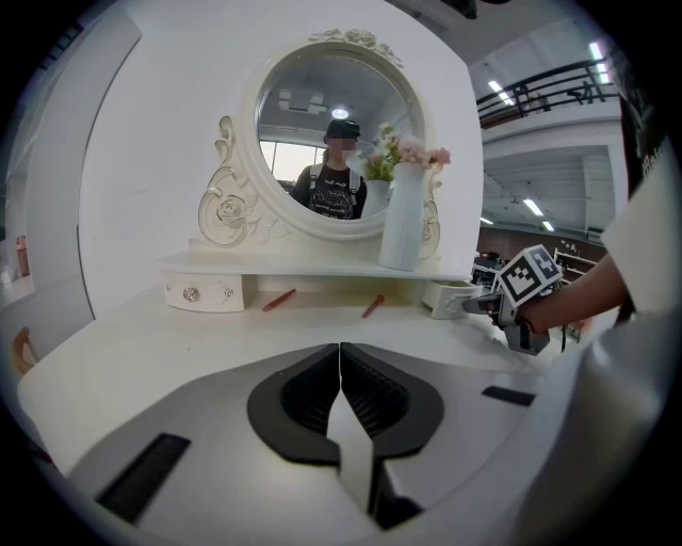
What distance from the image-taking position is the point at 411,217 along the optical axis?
0.315m

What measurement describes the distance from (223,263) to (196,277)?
52mm

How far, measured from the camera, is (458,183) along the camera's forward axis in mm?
456

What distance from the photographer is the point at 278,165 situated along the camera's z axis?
33.1 centimetres

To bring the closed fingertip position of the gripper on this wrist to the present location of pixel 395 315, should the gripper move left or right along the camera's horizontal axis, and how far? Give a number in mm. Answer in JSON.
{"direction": "right", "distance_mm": 113}

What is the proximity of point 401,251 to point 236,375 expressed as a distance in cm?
35.1

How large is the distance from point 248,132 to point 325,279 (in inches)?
15.36

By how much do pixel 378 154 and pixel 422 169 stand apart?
0.550 ft

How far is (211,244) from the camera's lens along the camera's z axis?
12.19 inches

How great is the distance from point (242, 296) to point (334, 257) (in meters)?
0.222

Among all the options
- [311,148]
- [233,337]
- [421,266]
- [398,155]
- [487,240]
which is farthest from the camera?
[487,240]

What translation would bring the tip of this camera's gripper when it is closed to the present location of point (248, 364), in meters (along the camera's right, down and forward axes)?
(-0.117, 0.060, 0.052)

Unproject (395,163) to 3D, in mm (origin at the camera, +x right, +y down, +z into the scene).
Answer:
(126, -239, 311)

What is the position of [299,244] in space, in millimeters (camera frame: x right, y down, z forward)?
(-94, -61, 372)

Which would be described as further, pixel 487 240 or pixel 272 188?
pixel 487 240

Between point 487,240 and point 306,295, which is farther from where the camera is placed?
point 487,240

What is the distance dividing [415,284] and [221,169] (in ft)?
1.743

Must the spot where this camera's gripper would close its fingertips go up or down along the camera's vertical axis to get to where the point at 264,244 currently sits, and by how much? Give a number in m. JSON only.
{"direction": "up", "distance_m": 0.113}

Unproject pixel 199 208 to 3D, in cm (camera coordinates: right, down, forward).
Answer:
(-31.5, -13.9, 28.1)

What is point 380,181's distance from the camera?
1.377 feet

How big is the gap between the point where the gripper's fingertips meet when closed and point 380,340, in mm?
157

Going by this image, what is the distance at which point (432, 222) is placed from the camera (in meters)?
0.441

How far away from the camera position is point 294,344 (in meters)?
0.213

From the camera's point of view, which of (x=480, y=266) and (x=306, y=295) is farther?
(x=480, y=266)

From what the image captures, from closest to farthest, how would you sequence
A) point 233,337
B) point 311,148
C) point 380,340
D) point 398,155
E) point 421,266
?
point 233,337 → point 380,340 → point 398,155 → point 311,148 → point 421,266

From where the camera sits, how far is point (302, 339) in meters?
0.226

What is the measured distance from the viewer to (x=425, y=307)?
37.4 centimetres
